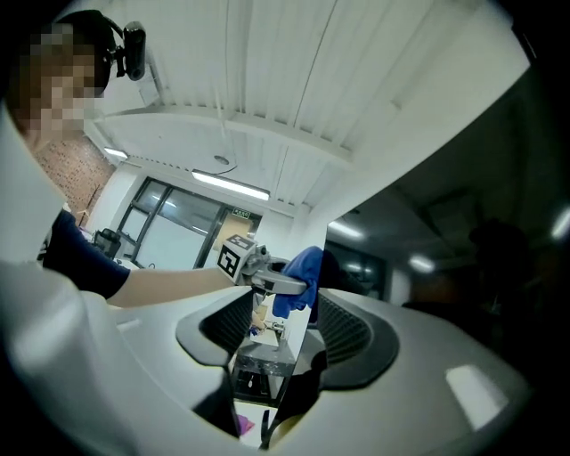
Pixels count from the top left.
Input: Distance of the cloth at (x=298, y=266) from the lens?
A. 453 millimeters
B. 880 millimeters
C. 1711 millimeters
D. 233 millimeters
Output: D
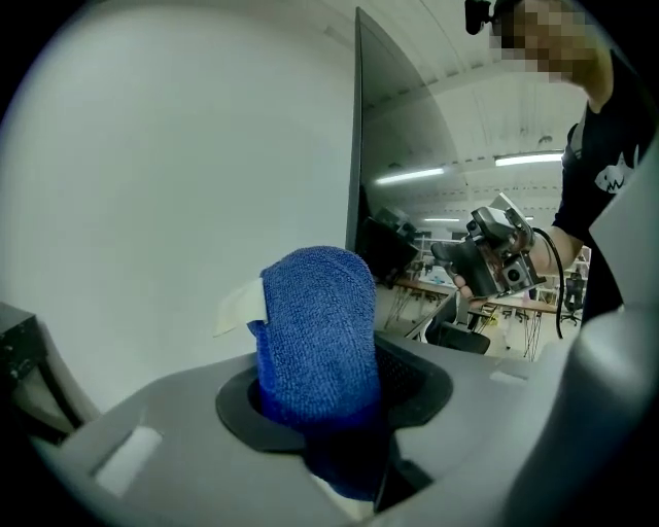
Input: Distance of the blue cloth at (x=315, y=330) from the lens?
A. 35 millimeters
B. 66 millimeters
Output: B
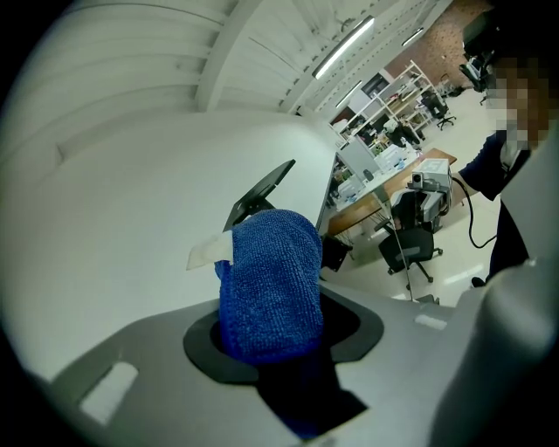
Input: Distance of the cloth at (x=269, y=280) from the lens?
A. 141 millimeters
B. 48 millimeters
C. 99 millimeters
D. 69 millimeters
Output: D
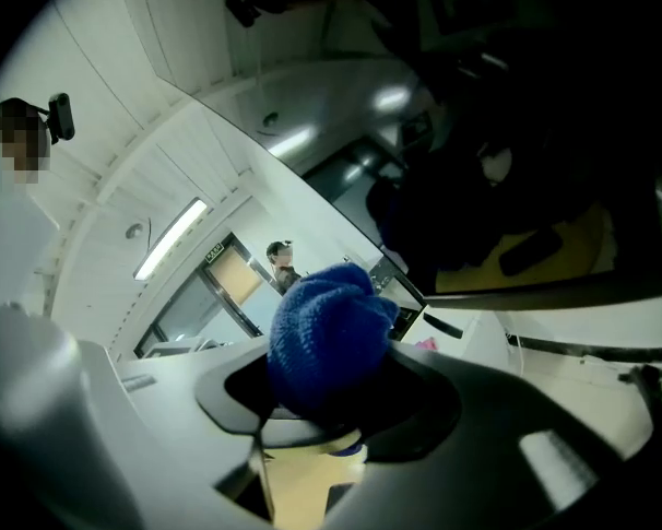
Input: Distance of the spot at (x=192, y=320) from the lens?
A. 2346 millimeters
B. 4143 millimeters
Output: A
